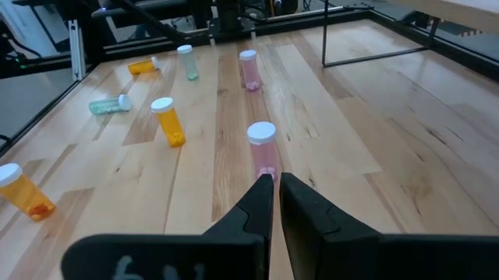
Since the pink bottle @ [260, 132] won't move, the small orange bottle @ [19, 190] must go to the right in the image to meet it.
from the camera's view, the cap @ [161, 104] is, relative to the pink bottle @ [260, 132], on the left.
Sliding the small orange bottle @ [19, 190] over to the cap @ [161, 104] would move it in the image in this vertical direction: up.
